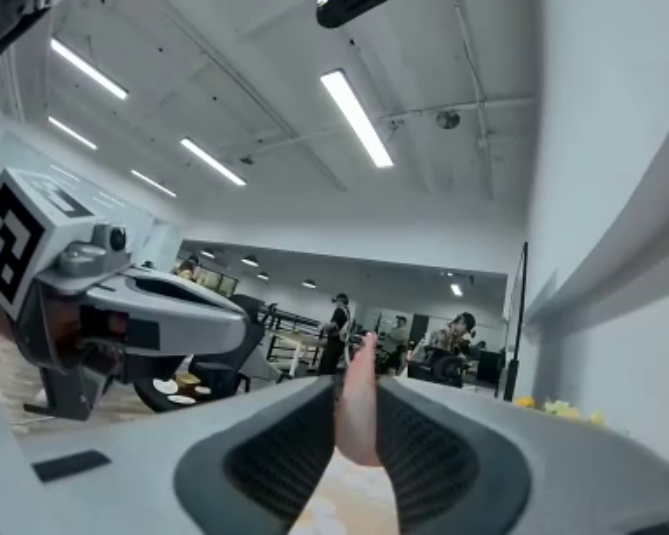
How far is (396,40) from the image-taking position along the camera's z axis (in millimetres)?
1623

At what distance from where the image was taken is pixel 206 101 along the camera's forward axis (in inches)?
131.26

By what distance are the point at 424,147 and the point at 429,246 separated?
1.26 m

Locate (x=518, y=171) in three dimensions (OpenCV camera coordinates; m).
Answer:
(1.902, -0.983, 2.265)

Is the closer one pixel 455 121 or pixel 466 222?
pixel 455 121

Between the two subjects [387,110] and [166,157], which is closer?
[387,110]

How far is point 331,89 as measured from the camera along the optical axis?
181.0 centimetres

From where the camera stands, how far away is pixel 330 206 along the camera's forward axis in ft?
14.33

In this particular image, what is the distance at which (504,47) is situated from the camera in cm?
121.0

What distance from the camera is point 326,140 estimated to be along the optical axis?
3.25m

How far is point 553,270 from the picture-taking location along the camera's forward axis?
42.32 inches

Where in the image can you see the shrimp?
(359, 412)

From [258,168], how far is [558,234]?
466.0 centimetres

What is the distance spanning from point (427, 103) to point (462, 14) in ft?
3.33

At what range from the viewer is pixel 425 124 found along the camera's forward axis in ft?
7.53

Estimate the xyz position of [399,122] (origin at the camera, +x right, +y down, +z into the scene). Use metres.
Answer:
(0.647, -1.456, 2.378)

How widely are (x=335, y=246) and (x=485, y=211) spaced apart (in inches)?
87.31
